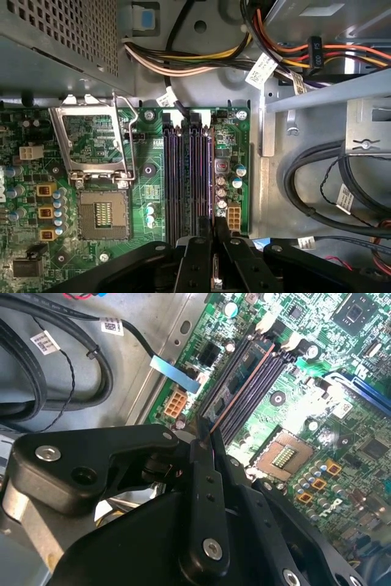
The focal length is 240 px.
distance from camera to the CPU socket at (x=100, y=214): 7.7 inches
the ram at (x=212, y=182) observed depth: 7.3 inches
the spot at pixel (x=35, y=29) distance from lens: 2.9 inches
